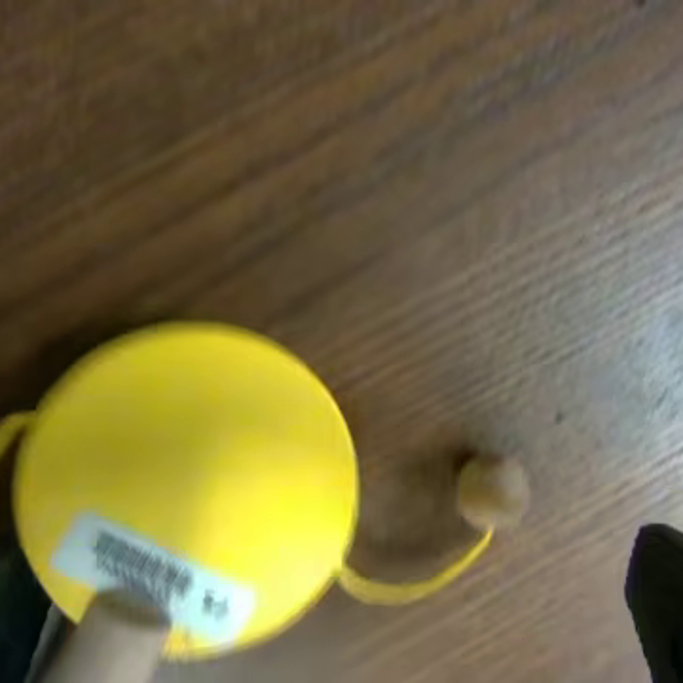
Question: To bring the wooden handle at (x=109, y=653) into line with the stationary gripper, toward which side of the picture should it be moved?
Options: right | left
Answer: right

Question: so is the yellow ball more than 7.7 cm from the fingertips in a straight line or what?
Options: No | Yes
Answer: No

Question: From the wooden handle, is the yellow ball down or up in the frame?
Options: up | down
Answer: up

